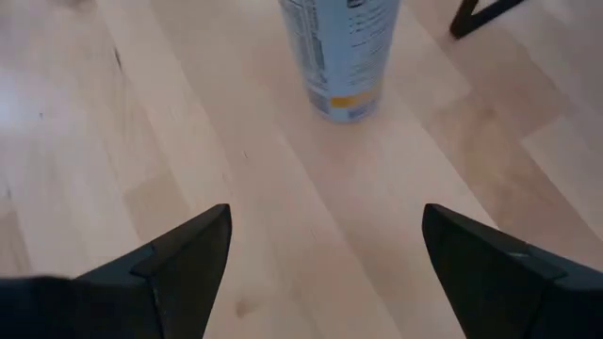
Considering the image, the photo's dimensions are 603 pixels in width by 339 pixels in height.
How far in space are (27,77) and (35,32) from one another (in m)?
0.05

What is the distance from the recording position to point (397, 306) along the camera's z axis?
0.20m

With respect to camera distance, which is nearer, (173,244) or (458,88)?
(173,244)

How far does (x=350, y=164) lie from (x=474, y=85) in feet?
0.36

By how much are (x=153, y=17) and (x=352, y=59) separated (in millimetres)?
233

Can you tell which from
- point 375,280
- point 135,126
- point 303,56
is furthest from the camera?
point 135,126

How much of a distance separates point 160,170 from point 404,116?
199 millimetres

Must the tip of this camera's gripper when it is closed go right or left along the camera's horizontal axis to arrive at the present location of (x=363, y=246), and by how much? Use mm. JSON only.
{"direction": "right", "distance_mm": 34}

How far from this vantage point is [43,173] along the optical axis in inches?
10.67

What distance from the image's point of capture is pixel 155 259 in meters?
0.07

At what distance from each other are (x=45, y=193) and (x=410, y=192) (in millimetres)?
305

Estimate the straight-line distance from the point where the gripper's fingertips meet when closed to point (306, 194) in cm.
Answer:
12.1

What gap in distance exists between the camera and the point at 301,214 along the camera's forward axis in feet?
0.75

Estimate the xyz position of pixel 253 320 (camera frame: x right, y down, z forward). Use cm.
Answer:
(-3.2, 10.8, 21.7)

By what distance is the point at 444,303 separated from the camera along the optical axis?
20.1cm

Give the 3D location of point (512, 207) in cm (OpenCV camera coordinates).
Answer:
(14.5, 2.6, 20.7)

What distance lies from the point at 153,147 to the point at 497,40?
0.29 metres

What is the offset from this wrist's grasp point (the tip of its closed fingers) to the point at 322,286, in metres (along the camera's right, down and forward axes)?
(0.006, 0.064, 0.105)

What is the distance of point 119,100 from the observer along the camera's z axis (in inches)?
10.82

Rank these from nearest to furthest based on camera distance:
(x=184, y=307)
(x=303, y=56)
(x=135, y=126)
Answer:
(x=184, y=307), (x=303, y=56), (x=135, y=126)

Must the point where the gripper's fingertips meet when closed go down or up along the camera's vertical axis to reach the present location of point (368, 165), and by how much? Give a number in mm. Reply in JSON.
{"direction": "up", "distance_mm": 21}

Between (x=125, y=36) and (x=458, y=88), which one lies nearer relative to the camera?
(x=458, y=88)

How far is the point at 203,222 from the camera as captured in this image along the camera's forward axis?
3.38 inches

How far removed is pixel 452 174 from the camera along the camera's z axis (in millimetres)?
217

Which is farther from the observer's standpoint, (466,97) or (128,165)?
(128,165)

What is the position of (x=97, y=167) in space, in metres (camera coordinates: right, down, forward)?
(-0.174, -0.001, 0.263)

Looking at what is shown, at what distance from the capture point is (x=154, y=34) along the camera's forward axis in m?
0.28
